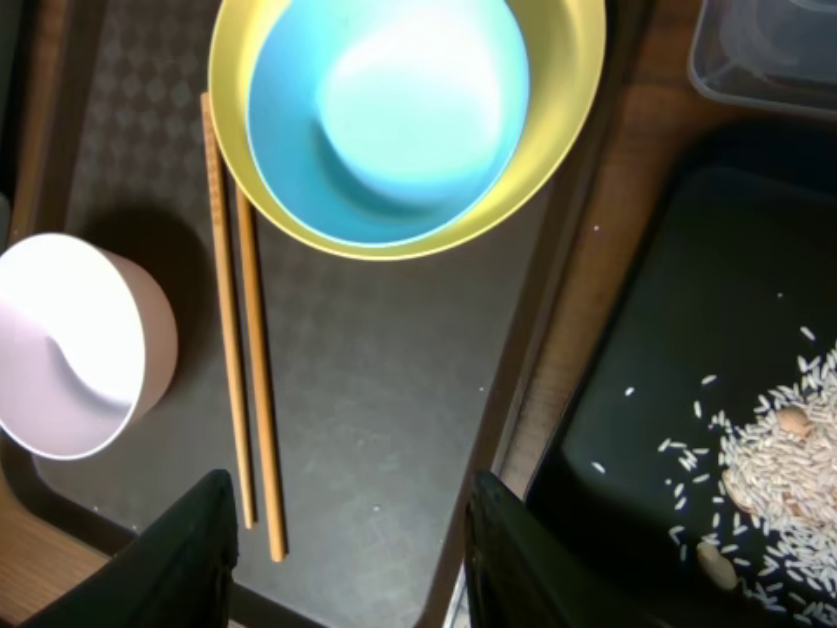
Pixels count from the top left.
Of the two sideways gaps around the black tray at x=780, y=218, is the gap to the left border the smaller one? Answer: no
Would turning the camera to the right make the white bowl at x=75, y=337 drift toward the edge of the frame? Answer: yes
